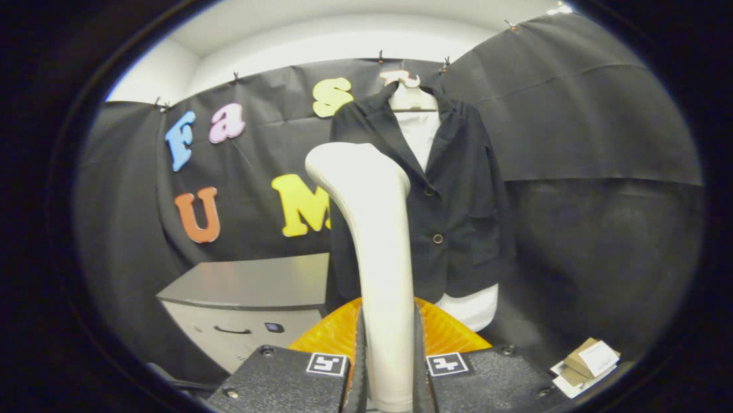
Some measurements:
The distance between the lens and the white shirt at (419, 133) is 46 centimetres.
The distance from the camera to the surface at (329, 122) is 83 centimetres.
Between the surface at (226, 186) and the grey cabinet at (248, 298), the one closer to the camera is the grey cabinet at (248, 298).
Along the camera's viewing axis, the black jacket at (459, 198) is 45 centimetres out.
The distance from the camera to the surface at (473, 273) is 45 centimetres.
